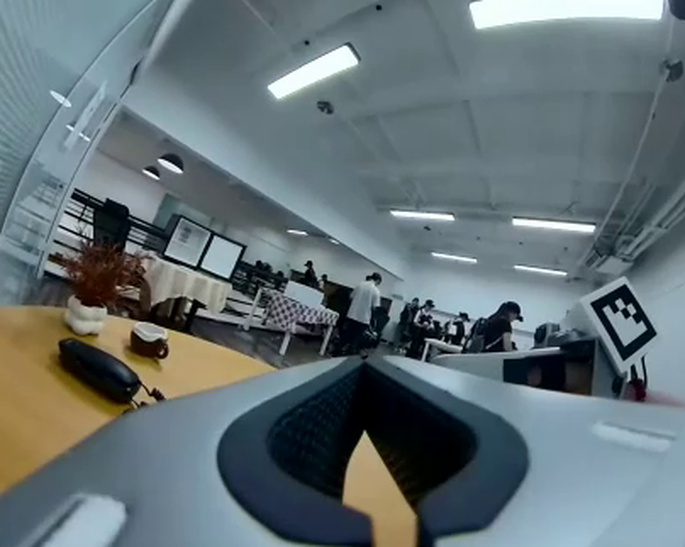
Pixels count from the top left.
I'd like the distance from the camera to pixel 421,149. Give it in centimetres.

372.5 cm

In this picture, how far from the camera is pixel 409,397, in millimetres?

83 mm

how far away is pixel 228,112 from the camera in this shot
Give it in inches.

119.9 in

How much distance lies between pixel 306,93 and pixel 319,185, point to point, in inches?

70.1 in

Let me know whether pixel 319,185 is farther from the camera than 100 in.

Yep

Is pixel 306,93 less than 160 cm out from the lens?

Nope

